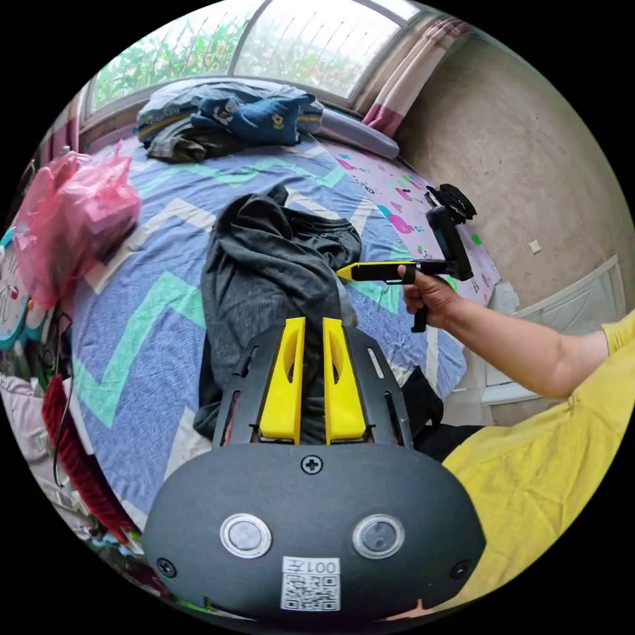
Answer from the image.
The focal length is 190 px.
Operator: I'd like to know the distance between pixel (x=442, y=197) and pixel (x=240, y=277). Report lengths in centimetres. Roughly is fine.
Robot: 137
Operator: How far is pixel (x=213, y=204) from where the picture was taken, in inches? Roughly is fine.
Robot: 13
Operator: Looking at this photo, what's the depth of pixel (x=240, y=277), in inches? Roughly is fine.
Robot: 10
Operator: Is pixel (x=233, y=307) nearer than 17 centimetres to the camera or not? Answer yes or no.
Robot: No.
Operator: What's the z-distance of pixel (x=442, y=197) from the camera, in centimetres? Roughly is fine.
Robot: 92
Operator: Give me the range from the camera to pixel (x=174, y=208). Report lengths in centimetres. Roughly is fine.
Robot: 29
